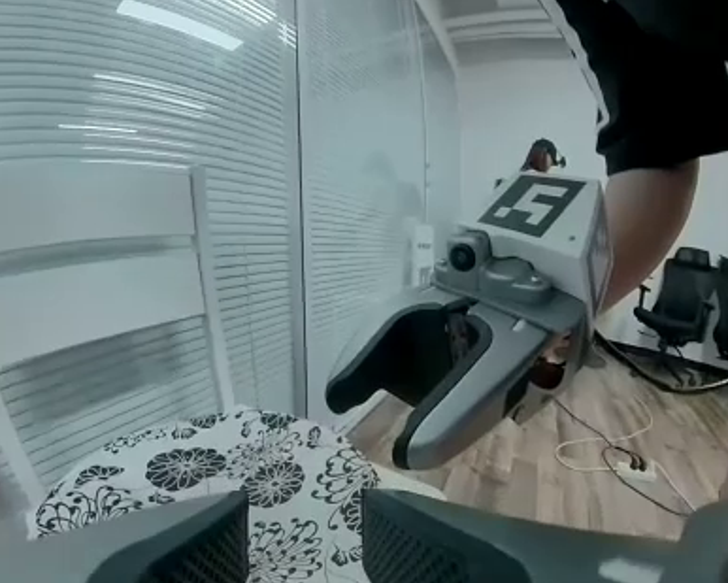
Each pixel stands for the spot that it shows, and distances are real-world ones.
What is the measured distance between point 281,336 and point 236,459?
0.452 m

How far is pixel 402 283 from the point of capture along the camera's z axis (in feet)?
4.688

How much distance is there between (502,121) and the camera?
2.398 metres

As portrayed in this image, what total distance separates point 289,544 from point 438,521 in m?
0.238

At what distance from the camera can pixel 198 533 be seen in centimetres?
4.5

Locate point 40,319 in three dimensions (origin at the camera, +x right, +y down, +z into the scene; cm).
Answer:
(-37.2, 1.0, 20.2)

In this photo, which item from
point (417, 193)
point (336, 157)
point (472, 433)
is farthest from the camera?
point (417, 193)

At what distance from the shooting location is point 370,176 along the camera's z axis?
107.0 cm

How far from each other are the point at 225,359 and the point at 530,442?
1221 millimetres

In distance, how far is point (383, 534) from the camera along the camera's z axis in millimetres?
70

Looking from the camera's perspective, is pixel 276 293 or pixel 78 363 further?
pixel 276 293

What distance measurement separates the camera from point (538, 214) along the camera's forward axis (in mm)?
180

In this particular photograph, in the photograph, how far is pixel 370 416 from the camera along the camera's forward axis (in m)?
1.229

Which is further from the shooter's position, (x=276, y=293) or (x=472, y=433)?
(x=276, y=293)

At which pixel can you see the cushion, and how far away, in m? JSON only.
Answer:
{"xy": [257, 485], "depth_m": 0.267}

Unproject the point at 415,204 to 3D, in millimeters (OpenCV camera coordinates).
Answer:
(271, -449, 1513)

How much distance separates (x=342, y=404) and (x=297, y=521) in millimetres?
171

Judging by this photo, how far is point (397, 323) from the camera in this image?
0.649 ft
